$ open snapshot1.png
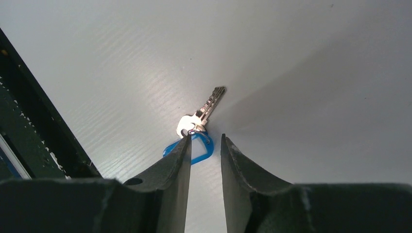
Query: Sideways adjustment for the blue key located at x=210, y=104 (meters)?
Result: right 0.003
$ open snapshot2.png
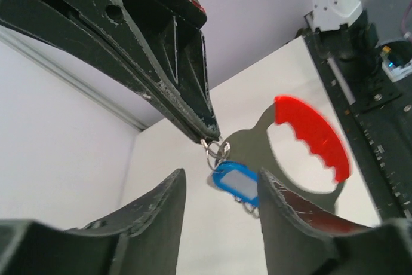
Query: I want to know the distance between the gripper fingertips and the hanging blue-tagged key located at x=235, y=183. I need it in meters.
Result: 0.012
